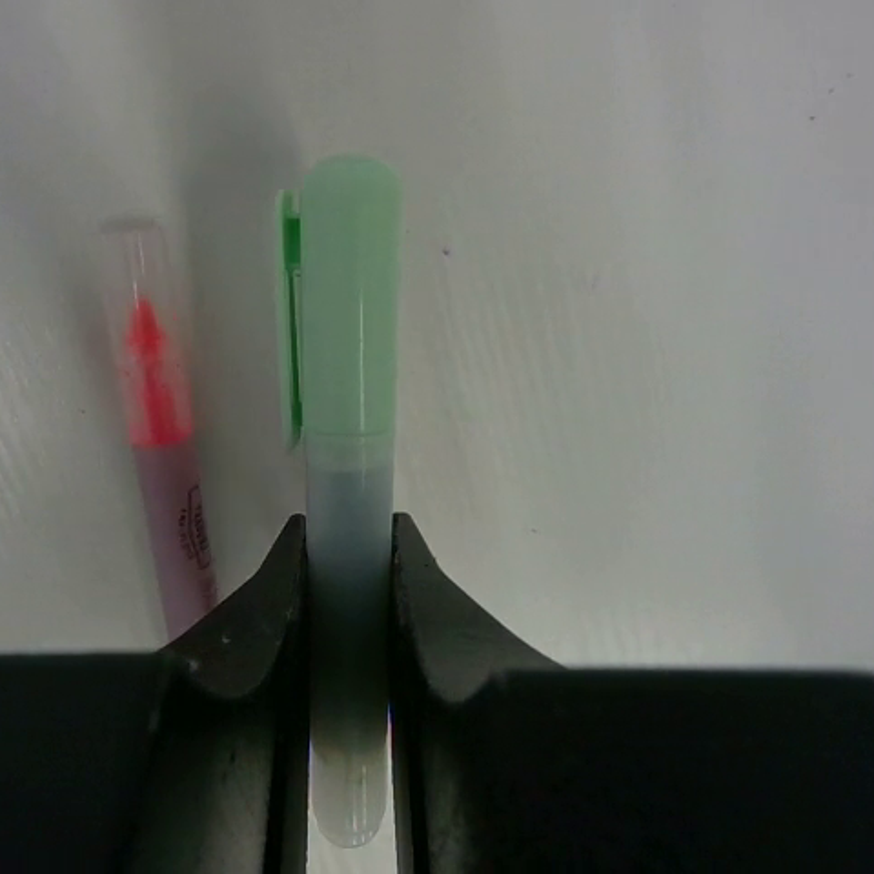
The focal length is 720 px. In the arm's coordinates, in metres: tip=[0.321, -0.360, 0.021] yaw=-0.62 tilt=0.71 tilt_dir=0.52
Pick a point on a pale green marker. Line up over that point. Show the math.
Pale green marker: pixel (341, 246)
Spot straight below the gripper: (336, 514)
Offset right in the image ≈ -0.014 m
Offset up in the image ≈ 0.056 m
Image right, in the arm's axes = (cos(yaw), sin(yaw)) = (cos(-0.62), sin(-0.62)) = (0.814, -0.581)
Image up, in the arm's axes = (-sin(yaw), cos(yaw)) = (0.581, 0.814)
Move = offset right · image right + offset up · image up = -0.014 · (0.814, -0.581) + 0.056 · (0.581, 0.814) = (0.021, 0.054) m
New position = tip + move = (0.321, -0.360) + (0.021, 0.054) = (0.342, -0.306) m
Length of the move = √(0.021² + 0.054²) = 0.058 m
Already lined up (within 0.02 m)? 0.058 ≥ 0.02, so no
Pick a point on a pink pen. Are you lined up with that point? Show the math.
Pink pen: pixel (142, 304)
Spot straight below the gripper: (336, 514)
Offset right in the image ≈ -0.038 m
Offset up in the image ≈ 0.047 m
Image right, in the arm's axes = (cos(yaw), sin(yaw)) = (cos(-0.62), sin(-0.62)) = (0.814, -0.581)
Image up, in the arm's axes = (-sin(yaw), cos(yaw)) = (0.581, 0.814)
Move = offset right · image right + offset up · image up = -0.038 · (0.814, -0.581) + 0.047 · (0.581, 0.814) = (-0.004, 0.060) m
New position = tip + move = (0.321, -0.360) + (-0.004, 0.060) = (0.317, -0.300) m
Length of the move = √((-0.004)² + 0.060²) = 0.060 m
Lined up (within 0.02 m)? 0.060 ≥ 0.02, so no
